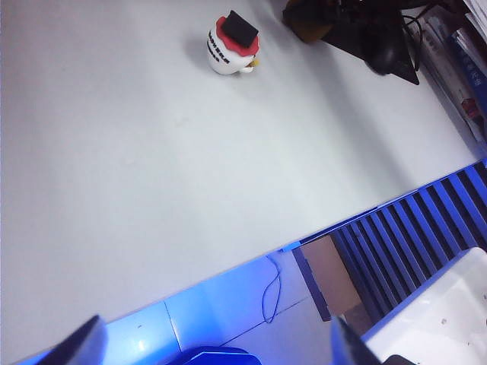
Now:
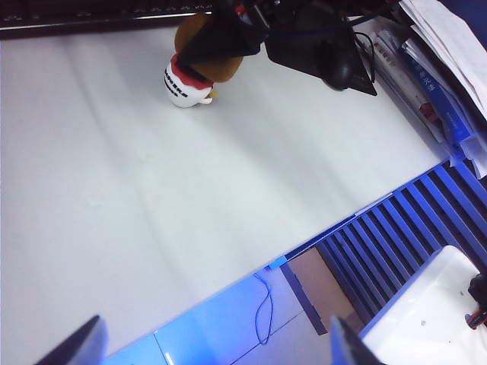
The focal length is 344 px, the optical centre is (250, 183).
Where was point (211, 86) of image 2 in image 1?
[253, 54]
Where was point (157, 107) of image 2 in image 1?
[197, 72]
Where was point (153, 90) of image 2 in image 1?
[194, 54]
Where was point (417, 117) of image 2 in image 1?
[458, 112]
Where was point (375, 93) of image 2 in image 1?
[417, 82]
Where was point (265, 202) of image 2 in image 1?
[296, 181]
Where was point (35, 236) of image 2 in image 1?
[71, 186]
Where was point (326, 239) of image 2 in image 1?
[341, 229]
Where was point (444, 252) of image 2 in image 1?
[471, 253]
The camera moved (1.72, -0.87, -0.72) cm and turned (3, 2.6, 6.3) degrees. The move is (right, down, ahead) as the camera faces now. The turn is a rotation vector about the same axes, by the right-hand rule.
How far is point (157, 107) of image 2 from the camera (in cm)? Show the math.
In image 1: (197, 72)
Lens distortion: small
With the camera's turn undone = (197, 72) rotated by (-3, -2.6, -6.3) degrees = (171, 98)
Parallax in x = 171 - 157 = 14 px
Pixels from centre = 171 - 250 = -79 px
Depth = (focal length * move right - pixels from centre * move ahead) / parallax = (344 * 1.72 - (-79) * (-0.72)) / 14 = (591.68 - 56.88) / 14 = 534.8 / 14 = 38.2 cm
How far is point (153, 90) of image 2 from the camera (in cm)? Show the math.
In image 1: (194, 54)
Lens distortion: small
With the camera's turn undone = (194, 54) rotated by (-3, -2.6, -6.3) degrees = (166, 81)
Parallax in x = 166 - 153 = 13 px
Pixels from centre = 166 - 250 = -84 px
Depth = (focal length * move right - pixels from centre * move ahead) / parallax = (344 * 1.72 - (-84) * (-0.72)) / 13 = (591.68 - 60.48) / 13 = 531.2 / 13 = 40.9 cm
